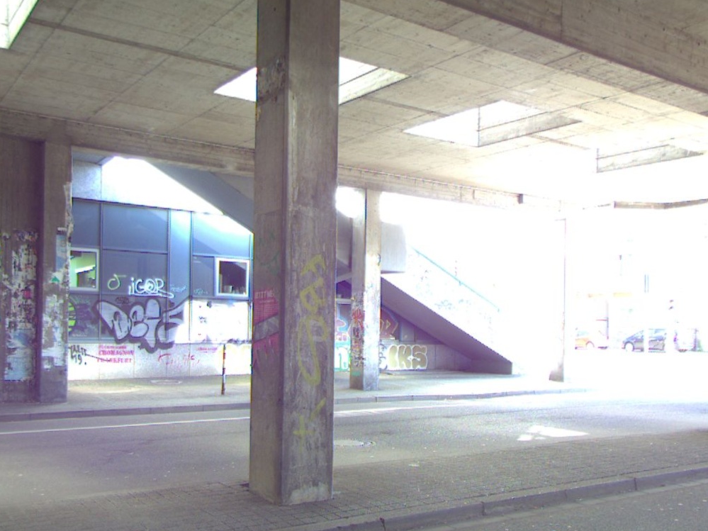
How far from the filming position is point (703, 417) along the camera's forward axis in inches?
459

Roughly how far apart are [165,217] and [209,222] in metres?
1.19

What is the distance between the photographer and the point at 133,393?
42.0ft

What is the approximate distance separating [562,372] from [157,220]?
11867 millimetres

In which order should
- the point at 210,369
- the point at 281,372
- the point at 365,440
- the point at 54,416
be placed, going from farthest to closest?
the point at 210,369, the point at 54,416, the point at 365,440, the point at 281,372

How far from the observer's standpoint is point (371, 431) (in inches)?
367

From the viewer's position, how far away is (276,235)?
5.23 m

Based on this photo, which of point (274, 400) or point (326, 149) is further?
point (326, 149)

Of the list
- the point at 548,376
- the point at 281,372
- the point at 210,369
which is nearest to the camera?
the point at 281,372

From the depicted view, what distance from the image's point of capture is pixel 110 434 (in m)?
8.57

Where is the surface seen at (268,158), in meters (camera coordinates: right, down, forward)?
(-0.66, -0.78, 5.39)

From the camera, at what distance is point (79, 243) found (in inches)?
619

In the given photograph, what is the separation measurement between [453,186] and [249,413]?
43.8ft

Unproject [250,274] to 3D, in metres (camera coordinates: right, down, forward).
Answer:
(-0.83, 0.07, 5.48)

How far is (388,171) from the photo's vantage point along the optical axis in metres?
16.7

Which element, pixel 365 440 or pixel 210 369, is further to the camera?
pixel 210 369

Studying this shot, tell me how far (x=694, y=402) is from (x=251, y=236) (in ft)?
38.3

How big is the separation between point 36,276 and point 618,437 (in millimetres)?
9414

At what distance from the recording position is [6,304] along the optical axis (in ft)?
37.7

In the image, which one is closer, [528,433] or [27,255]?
[528,433]

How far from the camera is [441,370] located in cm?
1993

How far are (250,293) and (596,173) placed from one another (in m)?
13.5

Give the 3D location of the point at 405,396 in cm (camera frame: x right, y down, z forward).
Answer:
(105, 263, 1461)
